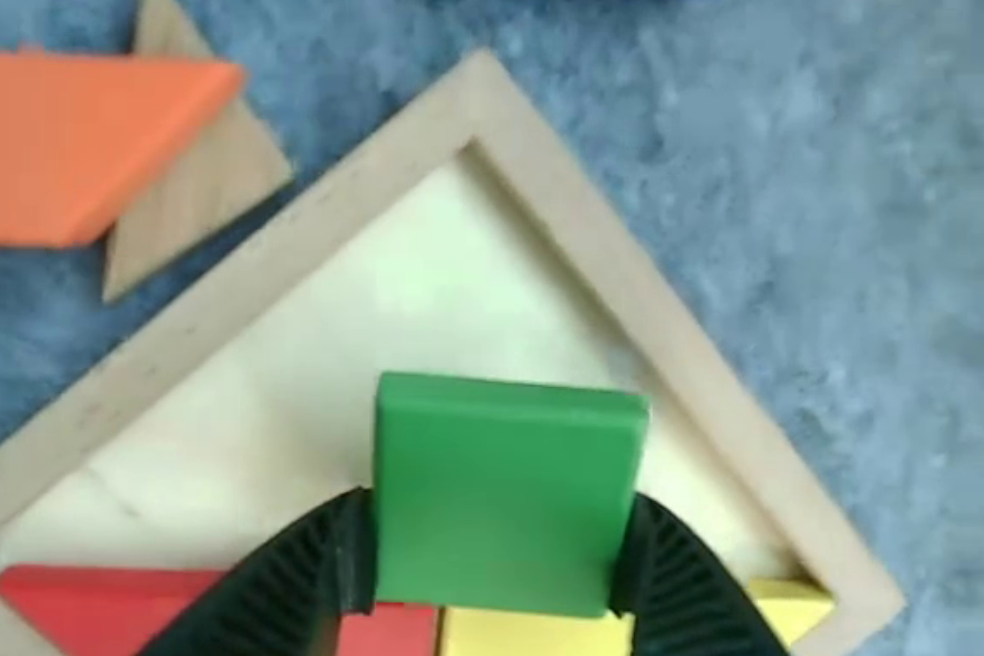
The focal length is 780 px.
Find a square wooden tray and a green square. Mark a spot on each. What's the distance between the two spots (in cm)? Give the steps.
Square wooden tray: pixel (605, 273), depth ~ 12.0 cm
Green square: pixel (508, 473), depth ~ 10.5 cm
Offset in the image plane ~ 3.3 cm
Depth offset = 12.0 - 10.5 = 1.5 cm
Distance = sqrt(offset in the image plane**2 + depth offset**2) = sqrt(3.3**2 + 1.5**2) = 3.6 cm
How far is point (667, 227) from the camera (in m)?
0.128
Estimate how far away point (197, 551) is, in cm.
12.6
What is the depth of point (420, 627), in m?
0.126
